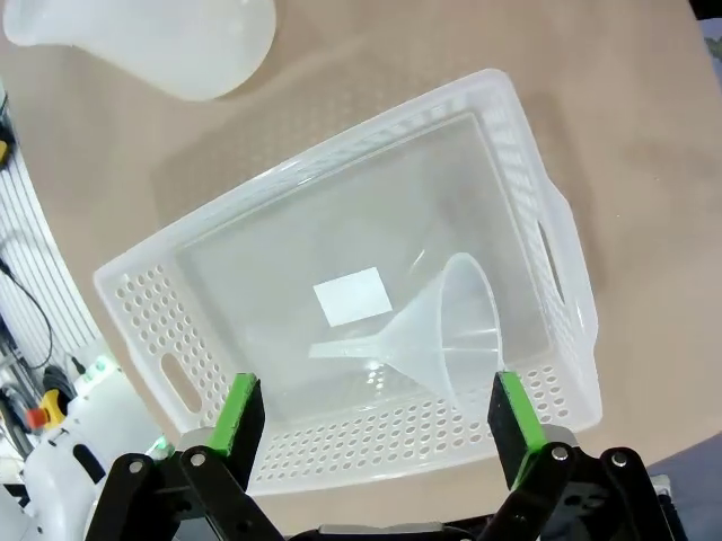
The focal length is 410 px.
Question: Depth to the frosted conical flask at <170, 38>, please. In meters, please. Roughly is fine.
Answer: 0.25 meters

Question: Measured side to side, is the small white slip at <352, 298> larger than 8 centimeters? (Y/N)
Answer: N

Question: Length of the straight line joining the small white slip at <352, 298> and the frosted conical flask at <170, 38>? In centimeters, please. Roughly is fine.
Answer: 25 centimeters

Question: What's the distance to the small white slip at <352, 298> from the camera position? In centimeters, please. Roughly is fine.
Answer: 30 centimeters

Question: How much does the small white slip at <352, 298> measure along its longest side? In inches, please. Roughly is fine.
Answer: 2 inches

